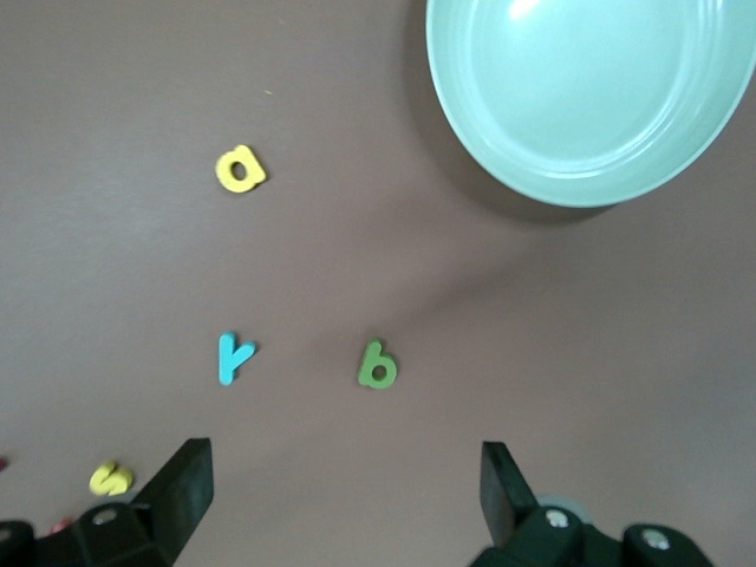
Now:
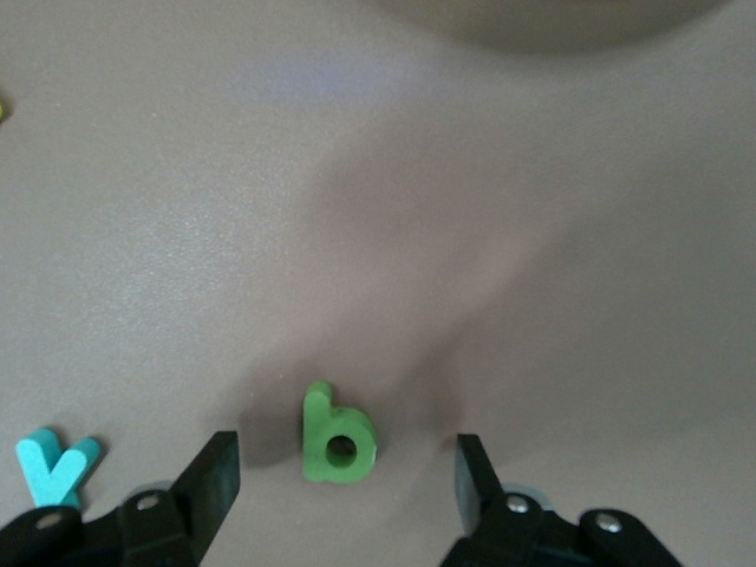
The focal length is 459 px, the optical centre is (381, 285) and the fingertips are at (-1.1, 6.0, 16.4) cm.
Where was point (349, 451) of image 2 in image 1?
[383, 373]
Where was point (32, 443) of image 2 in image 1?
[228, 337]
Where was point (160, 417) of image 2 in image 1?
[291, 337]
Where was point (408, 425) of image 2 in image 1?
[414, 366]
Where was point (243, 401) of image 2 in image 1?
[336, 338]
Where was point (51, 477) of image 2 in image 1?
[232, 357]
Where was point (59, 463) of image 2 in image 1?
[239, 350]
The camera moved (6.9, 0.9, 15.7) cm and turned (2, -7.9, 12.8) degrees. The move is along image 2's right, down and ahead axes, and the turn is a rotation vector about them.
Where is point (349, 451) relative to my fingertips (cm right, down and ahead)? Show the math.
In image 1: (383, 373)
Lens distortion: small
With the camera's turn undone = (383, 373) rotated by (-2, 7.9, -12.8) degrees = (468, 381)
Disparity in x = 468 - 349 = 119 px
Pixels from centre = 468 - 381 = 87 px
Depth = (focal length · move right - pixels from centre · move ahead) / disparity = (459 · 6.9 - 87 · 15.7) / 119 = (3167.1 - 1365.9) / 119 = 1801.2 / 119 = 15.1 cm
Right of the camera = (x - centre x) · depth / focal length = (349 - 381) · 15.1 / 459 = -1.1 cm
Down from the camera = (y - centre y) · depth / focal length = (451 - 285) · 15.1 / 459 = 5.5 cm
Offset = (right, down, depth) - fingertips = (-1.1, 5.5, 15.1) - (-1.1, 6.0, 16.4) = (0.0, -0.5, -1.3) cm
Between the fingers? yes
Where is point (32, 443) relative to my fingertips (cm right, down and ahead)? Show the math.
In image 1: (228, 337)
Lens distortion: small
With the camera's turn undone = (228, 337) rotated by (-2, 7.9, -12.8) degrees = (311, 376)
Disparity in x = 311 - 32 = 279 px
Pixels from centre = 311 - 381 = -70 px
Depth = (focal length · move right - pixels from centre · move ahead) / disparity = (459 · 6.9 - (-70) · 15.7) / 279 = (3167.1 - (-1099)) / 279 = 4266.1 / 279 = 15.3 cm
Right of the camera ≈ -11.8 cm
Down from the camera ≈ 5.4 cm
Offset = (right, down, depth) - fingertips = (-11.8, 5.4, 15.3) - (-1.1, 6.0, 16.4) = (-10.7, -0.6, -1.1) cm
Between the fingers? no
